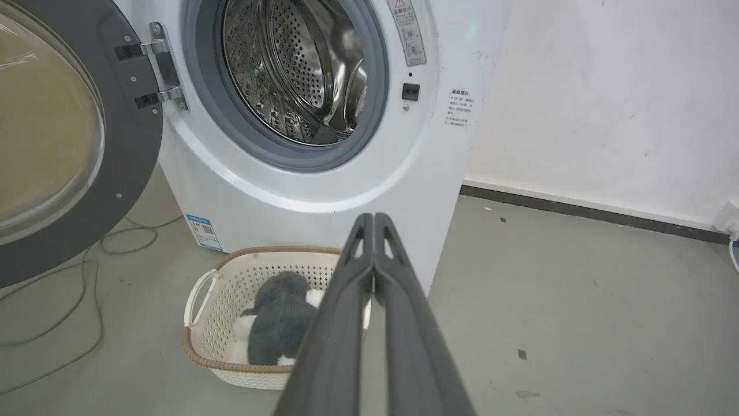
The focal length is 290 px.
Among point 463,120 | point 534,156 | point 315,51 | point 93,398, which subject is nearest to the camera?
point 463,120

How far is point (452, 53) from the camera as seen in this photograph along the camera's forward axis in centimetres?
33.1

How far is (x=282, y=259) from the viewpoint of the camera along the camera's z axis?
1.968 feet

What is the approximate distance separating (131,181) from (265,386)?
1.366 feet

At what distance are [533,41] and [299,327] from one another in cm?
85.6

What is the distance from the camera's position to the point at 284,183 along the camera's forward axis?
54.9 cm

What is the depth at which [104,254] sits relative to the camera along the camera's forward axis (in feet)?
2.463

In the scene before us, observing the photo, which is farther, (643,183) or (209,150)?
(643,183)

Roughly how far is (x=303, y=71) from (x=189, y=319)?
2.200 ft

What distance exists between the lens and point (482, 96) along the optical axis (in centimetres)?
34.9

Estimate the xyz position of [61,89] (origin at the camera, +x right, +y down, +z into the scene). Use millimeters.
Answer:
(-388, -147, 333)

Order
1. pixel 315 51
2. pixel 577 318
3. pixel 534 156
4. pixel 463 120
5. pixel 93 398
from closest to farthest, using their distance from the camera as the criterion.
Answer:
pixel 463 120 < pixel 93 398 < pixel 577 318 < pixel 315 51 < pixel 534 156

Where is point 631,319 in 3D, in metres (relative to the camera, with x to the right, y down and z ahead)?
(0.630, 0.273, 0.647)

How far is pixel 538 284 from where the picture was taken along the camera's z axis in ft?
2.380

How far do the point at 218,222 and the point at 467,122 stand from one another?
0.579 m

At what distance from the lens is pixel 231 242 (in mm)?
692

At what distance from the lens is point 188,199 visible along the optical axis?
636 millimetres

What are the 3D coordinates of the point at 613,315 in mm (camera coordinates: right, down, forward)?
(590, 264, 658)

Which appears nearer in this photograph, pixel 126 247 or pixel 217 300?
pixel 217 300

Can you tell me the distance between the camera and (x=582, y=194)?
0.899 meters

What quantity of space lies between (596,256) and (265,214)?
3.011 feet

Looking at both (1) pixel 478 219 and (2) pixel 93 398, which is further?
(1) pixel 478 219

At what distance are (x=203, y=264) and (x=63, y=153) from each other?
441 millimetres
